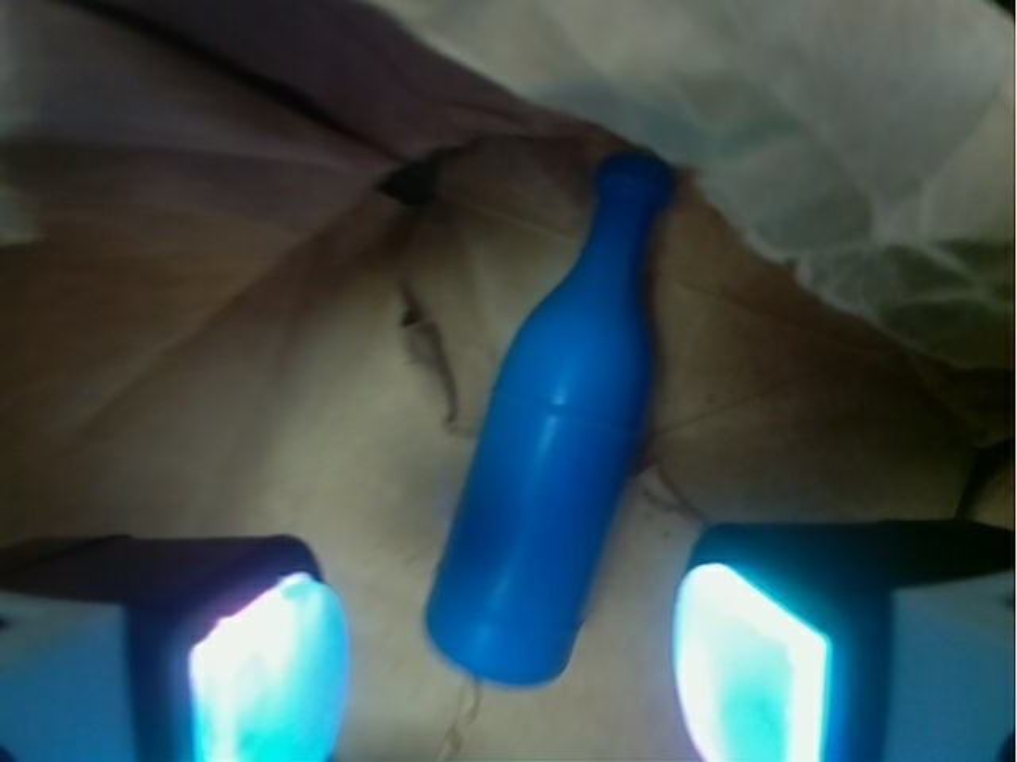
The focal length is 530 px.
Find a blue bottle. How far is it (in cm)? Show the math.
Position in the image: (566, 411)
Endpoints: (493, 395), (639, 440)
Apparent span = √((639 - 493)² + (440 - 395)²) = 153 px
Actual span ≈ 3.1 cm
Depth = focal length × actual span / apparent span = 530 × 3.1 / 153 = 10.7 cm
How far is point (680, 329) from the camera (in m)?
0.130
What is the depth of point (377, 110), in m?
0.067
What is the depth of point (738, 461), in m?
0.126
